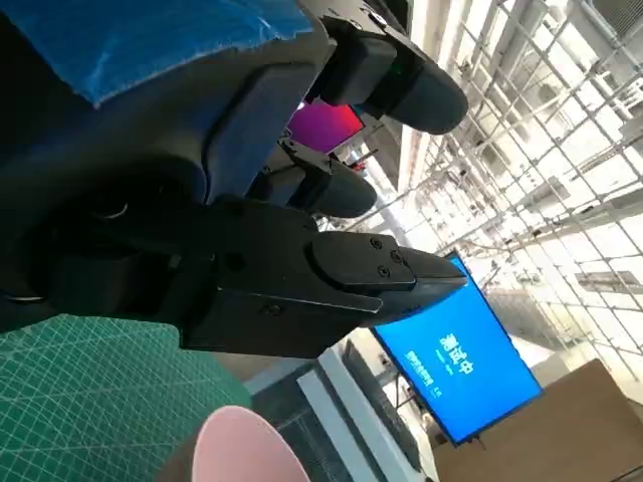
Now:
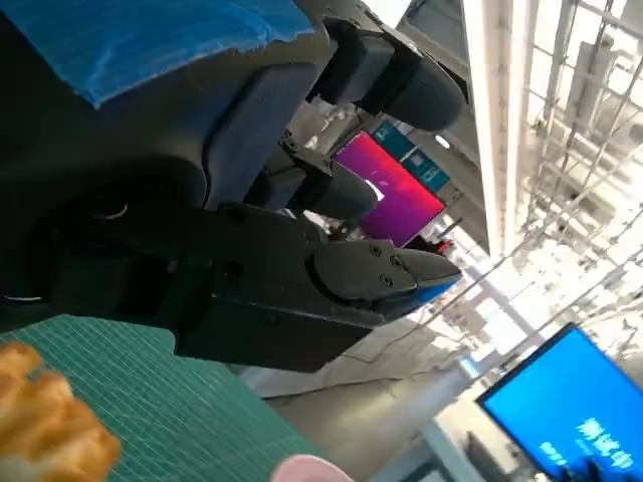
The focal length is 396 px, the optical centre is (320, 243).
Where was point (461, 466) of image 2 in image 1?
[337, 367]
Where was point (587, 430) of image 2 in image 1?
[446, 343]
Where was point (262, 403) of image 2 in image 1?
hidden
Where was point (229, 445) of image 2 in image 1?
[88, 328]
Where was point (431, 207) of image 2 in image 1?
[350, 126]
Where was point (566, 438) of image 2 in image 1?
[428, 348]
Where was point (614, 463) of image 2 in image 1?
[460, 369]
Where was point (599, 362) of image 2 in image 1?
[468, 288]
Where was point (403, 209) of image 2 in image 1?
[321, 122]
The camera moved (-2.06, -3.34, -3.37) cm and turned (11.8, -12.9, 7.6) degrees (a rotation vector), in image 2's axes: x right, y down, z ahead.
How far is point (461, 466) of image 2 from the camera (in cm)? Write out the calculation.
Match in image 1: (337, 367)
Lens distortion: small
Corrected for the turn = (337, 367) rotated by (-11.8, 12.9, -7.6) degrees = (460, 462)
Shift in y = 462 - 466 = -4 px, too small to triangulate
Estimated depth ≈ 94.9 cm
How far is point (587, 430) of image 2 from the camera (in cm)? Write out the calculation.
Match in image 1: (446, 343)
Lens distortion: small
Corrected for the turn = (446, 343) rotated by (-11.8, 12.9, -7.6) degrees = (590, 425)
Shift in y = 425 - 430 = -5 px, too small to triangulate
Estimated depth ≈ 99.7 cm
